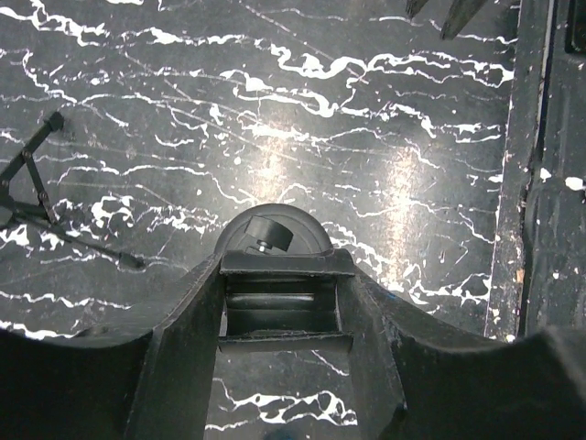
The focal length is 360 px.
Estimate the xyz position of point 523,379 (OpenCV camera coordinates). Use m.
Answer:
(0.025, 0.016, 0.037)

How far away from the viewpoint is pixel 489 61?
355 mm

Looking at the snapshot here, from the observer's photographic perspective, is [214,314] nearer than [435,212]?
Yes

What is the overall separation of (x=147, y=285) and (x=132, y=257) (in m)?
0.031

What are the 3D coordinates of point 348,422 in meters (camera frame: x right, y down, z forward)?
(0.057, 0.183, 0.328)

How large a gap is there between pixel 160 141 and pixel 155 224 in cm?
8.3

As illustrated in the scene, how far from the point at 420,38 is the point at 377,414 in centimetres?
38.1

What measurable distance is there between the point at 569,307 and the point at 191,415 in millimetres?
379

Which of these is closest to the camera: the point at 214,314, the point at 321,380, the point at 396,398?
the point at 396,398

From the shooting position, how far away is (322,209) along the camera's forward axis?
34.7 cm

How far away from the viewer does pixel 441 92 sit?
354 millimetres

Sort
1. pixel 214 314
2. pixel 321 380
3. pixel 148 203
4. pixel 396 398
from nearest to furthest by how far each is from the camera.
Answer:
pixel 396 398 < pixel 214 314 < pixel 321 380 < pixel 148 203

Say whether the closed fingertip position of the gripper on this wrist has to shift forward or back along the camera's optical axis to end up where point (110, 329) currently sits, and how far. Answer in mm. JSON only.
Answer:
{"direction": "back", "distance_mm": 76}

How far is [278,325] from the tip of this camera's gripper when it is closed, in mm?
25

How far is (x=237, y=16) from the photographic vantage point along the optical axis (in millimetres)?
370

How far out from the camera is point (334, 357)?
33.4cm

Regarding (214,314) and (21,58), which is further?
(21,58)

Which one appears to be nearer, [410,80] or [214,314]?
[214,314]

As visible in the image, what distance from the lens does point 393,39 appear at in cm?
36.1

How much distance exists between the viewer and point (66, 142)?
36.4 centimetres

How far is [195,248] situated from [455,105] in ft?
0.957

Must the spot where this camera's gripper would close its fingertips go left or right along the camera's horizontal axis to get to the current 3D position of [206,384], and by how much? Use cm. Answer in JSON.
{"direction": "left", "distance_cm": 2.2}

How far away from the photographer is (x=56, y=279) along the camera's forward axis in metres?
0.351

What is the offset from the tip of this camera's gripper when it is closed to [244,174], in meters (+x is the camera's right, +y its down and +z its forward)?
(-0.039, -0.066, 0.204)

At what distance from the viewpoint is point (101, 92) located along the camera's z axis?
368 mm

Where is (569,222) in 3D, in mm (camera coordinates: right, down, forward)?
(272, -1, 340)

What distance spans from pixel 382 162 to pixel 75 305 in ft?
1.085
